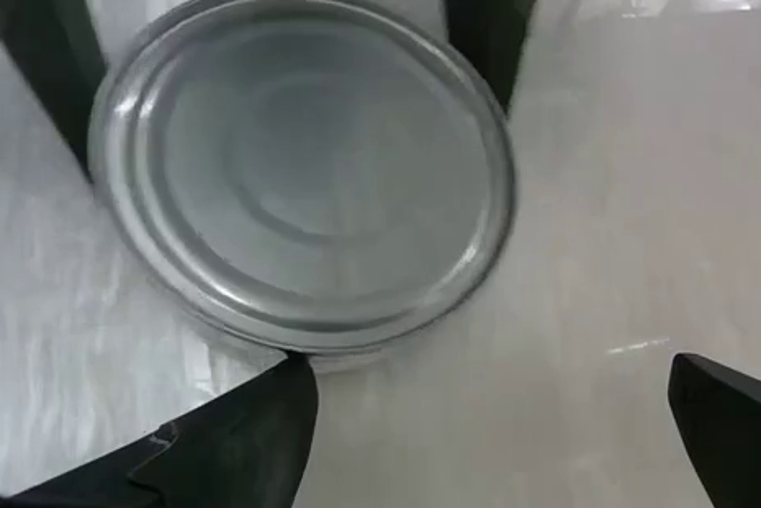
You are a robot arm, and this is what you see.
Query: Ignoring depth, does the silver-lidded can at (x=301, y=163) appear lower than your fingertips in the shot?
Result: No.
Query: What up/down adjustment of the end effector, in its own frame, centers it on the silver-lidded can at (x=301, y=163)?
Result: The gripper should go 4.2 centimetres up.
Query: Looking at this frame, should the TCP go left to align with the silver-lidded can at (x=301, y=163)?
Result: yes
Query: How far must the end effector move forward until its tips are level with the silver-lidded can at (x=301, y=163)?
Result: Estimated 2.3 centimetres.
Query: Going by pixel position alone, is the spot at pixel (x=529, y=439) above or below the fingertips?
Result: In the photo, the spot at pixel (x=529, y=439) is below the fingertips.
